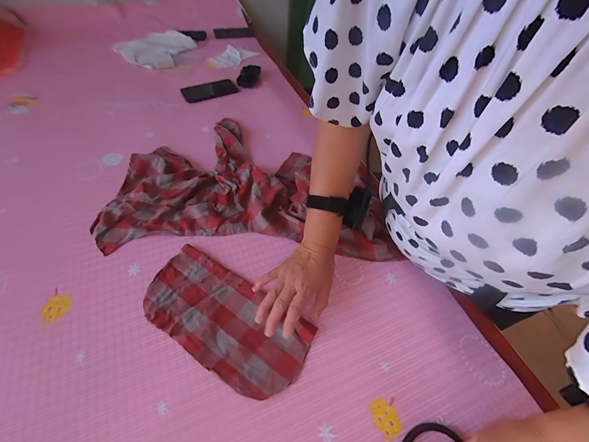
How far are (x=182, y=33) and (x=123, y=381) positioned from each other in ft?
4.149

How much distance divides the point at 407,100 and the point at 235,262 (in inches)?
15.08

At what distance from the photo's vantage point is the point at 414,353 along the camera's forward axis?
0.432 metres

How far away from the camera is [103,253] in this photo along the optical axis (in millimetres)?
494

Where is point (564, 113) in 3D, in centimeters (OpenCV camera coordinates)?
(15.0, -6.0, 15.2)

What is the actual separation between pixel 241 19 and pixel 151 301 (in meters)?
1.431

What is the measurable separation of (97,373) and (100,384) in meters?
0.016

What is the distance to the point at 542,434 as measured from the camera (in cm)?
29.5

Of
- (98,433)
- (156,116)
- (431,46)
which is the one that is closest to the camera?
(431,46)

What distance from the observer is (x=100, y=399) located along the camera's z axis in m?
0.369

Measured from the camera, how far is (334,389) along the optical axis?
1.308 ft

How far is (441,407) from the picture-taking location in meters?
0.394

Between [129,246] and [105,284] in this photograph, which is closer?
[105,284]

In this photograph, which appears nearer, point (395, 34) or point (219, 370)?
point (395, 34)

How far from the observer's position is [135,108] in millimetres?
736

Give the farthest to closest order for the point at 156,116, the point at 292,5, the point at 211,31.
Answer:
the point at 292,5, the point at 211,31, the point at 156,116

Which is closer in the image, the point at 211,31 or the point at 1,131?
the point at 1,131

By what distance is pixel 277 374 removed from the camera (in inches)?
15.78

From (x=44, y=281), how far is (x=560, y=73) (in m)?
0.657

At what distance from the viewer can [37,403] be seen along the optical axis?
36.1 cm

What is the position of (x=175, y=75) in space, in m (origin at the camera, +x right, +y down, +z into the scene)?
(-0.439, -0.536, 1.007)

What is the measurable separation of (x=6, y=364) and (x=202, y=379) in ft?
0.898

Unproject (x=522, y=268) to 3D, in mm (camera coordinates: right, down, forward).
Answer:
(188, 39, 226)
